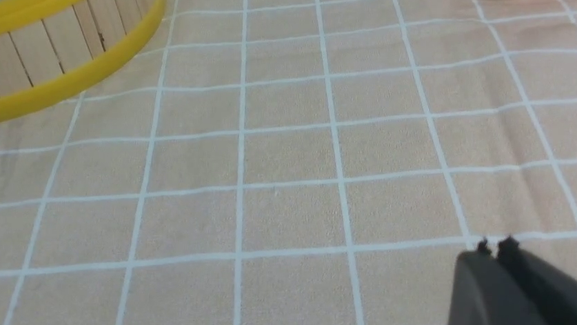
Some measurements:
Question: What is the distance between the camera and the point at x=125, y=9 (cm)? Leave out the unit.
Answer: 38.2

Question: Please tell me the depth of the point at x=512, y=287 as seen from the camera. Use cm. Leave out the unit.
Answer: 10.5

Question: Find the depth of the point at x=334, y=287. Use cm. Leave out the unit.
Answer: 26.7

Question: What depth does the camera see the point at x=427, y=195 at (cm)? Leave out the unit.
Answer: 29.8

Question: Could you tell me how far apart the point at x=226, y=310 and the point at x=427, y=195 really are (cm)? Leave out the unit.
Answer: 10.7

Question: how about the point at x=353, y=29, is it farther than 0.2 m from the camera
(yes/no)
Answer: yes

